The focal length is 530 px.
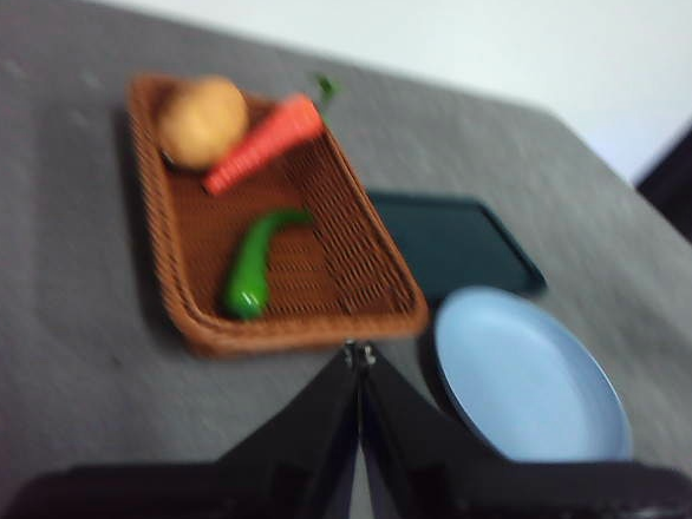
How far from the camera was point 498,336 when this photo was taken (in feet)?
1.737

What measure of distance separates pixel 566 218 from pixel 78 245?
671mm

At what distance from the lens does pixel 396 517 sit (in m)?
0.084

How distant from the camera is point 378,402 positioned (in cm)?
9.8

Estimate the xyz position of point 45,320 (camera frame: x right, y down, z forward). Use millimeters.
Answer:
(-190, 38, 346)

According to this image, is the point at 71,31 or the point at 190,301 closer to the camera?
the point at 190,301

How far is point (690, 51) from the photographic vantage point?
1.201 metres

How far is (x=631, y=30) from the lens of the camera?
1069mm

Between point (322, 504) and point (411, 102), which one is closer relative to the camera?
point (322, 504)

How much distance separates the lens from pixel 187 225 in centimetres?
44.2

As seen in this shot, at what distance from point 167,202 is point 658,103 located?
4.425 ft

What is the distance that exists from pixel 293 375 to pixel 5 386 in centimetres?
17.7

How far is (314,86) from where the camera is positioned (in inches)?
29.95

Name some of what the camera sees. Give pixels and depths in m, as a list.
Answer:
- wicker basket [196, 322]: 0.315 m
- green pepper [253, 263]: 0.397 m
- carrot [262, 144]: 0.498 m
- potato [201, 118]: 0.443 m

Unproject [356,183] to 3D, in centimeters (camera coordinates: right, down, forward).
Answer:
(0.9, -7.2, 50.2)

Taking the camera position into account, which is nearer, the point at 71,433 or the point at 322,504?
the point at 322,504

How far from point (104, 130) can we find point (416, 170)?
37.8 cm

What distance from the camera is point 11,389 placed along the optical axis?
309mm
